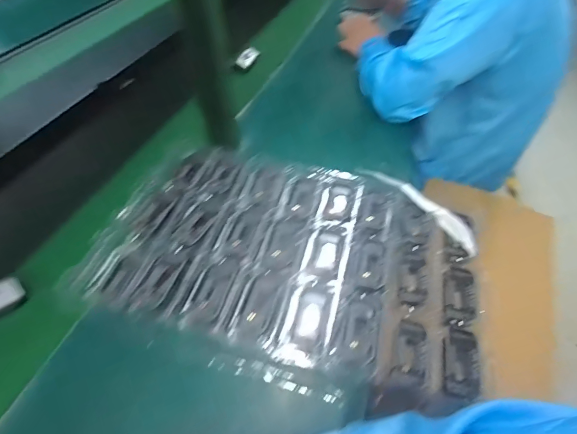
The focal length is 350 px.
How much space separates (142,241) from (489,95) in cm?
73.1

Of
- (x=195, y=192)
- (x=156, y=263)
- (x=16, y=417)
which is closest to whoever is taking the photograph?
(x=16, y=417)

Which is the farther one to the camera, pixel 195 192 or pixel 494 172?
pixel 494 172

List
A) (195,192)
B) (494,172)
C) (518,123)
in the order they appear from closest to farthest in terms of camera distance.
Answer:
(195,192) < (518,123) < (494,172)

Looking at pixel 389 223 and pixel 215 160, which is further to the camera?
pixel 215 160

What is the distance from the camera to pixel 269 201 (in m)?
0.523

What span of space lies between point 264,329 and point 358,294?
121 mm

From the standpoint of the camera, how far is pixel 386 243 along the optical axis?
483mm

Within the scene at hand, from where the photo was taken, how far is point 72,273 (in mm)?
440

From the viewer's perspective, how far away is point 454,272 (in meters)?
0.454

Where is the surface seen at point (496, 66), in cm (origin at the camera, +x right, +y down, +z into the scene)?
(41.6, -30.1, 67.1)

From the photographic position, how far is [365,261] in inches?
18.16

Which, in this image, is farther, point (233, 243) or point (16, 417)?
point (233, 243)

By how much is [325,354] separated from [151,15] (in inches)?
35.31

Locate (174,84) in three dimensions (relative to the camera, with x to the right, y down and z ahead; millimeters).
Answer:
(-265, -311, 843)

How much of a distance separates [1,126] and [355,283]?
0.874 m

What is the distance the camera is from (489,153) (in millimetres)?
860

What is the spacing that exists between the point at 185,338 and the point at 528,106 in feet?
2.758

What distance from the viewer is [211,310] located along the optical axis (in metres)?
0.427

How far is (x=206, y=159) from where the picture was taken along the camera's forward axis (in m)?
0.573

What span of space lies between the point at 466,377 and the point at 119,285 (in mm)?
421

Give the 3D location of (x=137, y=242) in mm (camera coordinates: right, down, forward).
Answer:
(-198, 33, 479)

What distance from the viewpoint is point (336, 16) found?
37.75 inches
